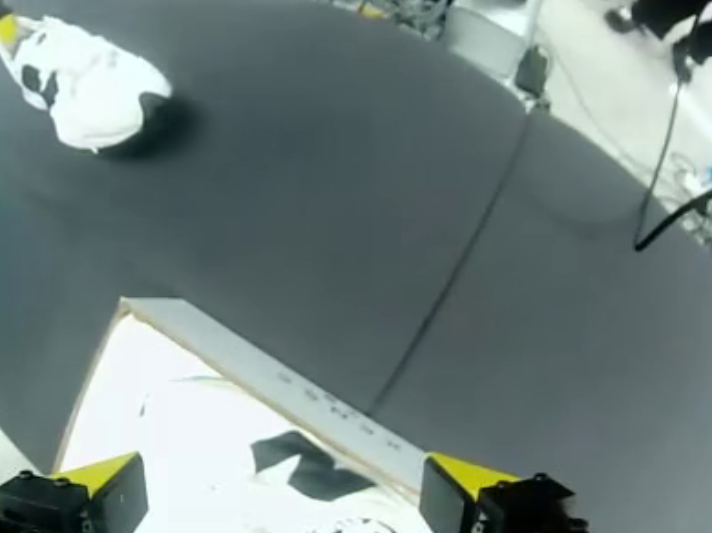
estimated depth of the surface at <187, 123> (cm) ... 37
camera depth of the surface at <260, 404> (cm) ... 24
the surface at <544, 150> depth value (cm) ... 36
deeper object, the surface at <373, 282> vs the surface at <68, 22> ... surface at <68, 22>
